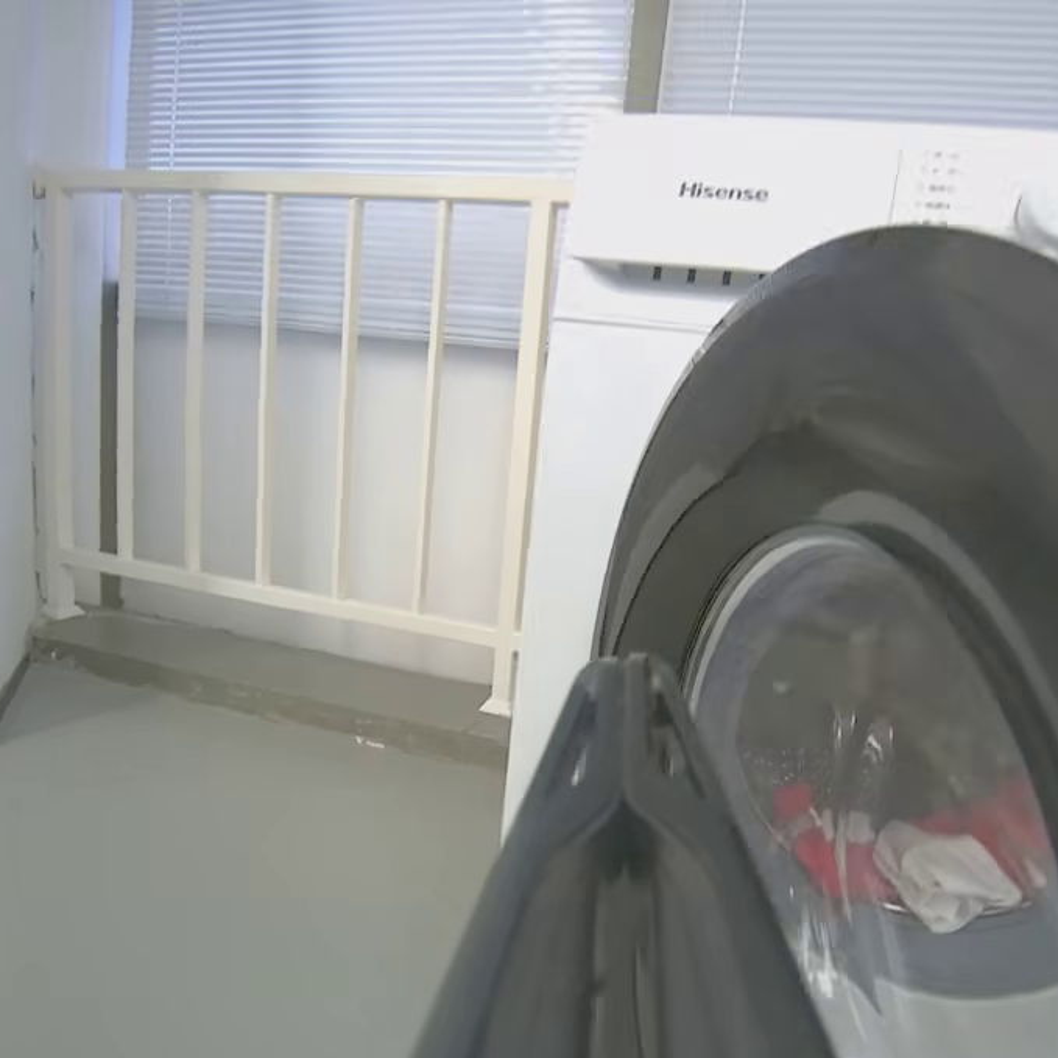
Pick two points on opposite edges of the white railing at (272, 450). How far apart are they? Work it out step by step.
Real size ≈ 73.6 cm
Opposite edges: (255, 602), (304, 174)
Size in the image = √((304 - 255)² + (602 - 174)²) = 431 px
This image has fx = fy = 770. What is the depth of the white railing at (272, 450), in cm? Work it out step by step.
Distance from the camera = focal length × real size / size in the image = 770 × 73.6 / 431 = 131.5 cm
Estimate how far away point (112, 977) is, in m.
0.79
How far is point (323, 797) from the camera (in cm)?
118.2
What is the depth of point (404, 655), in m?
1.46
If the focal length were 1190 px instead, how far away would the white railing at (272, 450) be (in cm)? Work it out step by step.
Distance from the camera = focal length × real size / size in the image = 1190 × 73.6 / 431 = 203.2 cm
